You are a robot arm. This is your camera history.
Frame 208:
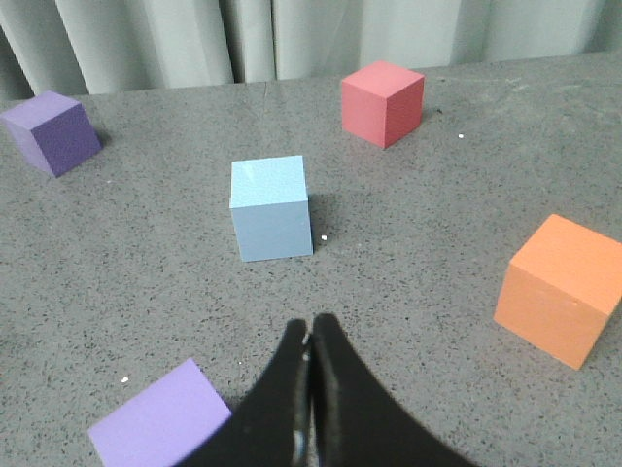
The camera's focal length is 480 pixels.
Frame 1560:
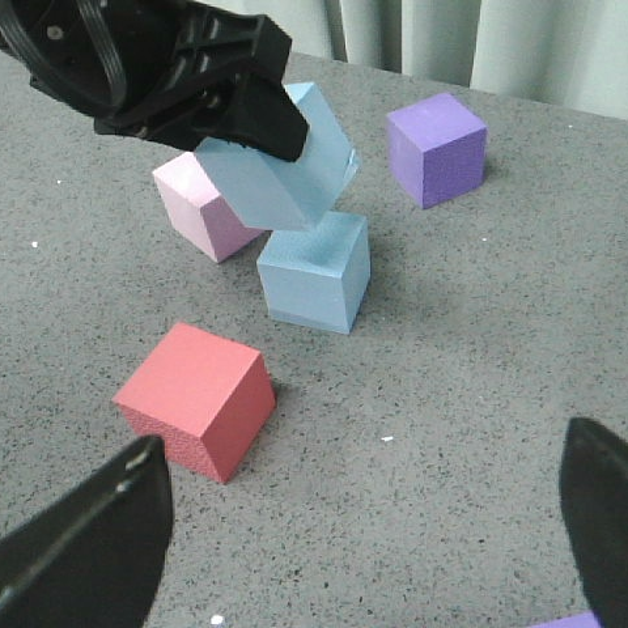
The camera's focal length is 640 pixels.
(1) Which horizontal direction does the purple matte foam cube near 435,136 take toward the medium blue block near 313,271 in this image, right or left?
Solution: Left.
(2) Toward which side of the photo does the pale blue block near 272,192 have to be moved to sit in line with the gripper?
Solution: Right.
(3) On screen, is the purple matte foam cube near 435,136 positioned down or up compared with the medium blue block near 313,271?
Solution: Up.
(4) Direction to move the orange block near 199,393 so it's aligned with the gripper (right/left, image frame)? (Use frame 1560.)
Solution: Right.
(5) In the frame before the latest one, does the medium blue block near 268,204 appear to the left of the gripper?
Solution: Yes.
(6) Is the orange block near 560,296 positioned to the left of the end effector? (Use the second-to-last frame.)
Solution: No.
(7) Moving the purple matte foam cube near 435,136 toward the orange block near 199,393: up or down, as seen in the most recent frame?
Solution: Down.
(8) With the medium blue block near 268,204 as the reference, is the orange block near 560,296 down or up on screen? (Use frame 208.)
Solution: Down.
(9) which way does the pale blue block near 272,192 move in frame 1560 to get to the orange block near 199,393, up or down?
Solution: Down.
